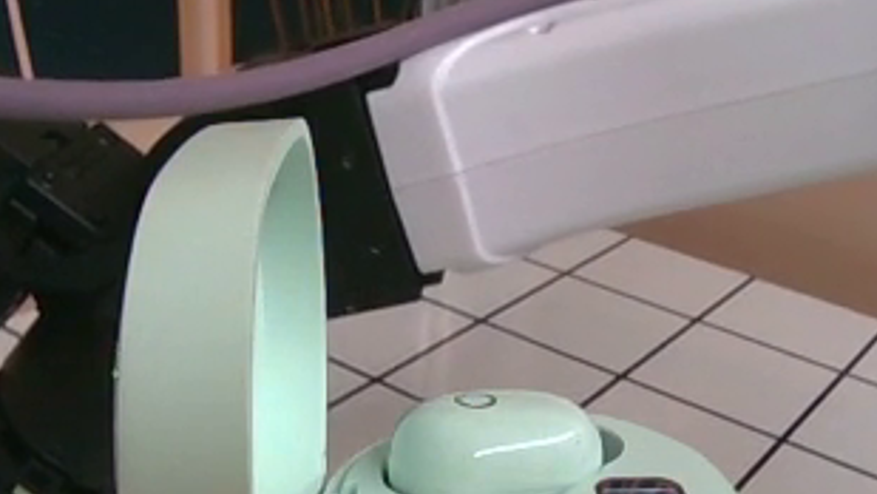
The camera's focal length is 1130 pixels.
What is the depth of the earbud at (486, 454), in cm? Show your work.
Real span ≈ 2.1 cm
Edges: (390, 454), (603, 454)
Span in pixels = 603 - 390 = 213 px
Distance from the camera = focal length * real span / span in pixels = 1130 * 2.1 / 213 = 11.1 cm
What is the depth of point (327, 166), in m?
0.263
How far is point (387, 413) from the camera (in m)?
0.592
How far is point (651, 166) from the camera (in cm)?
26.8
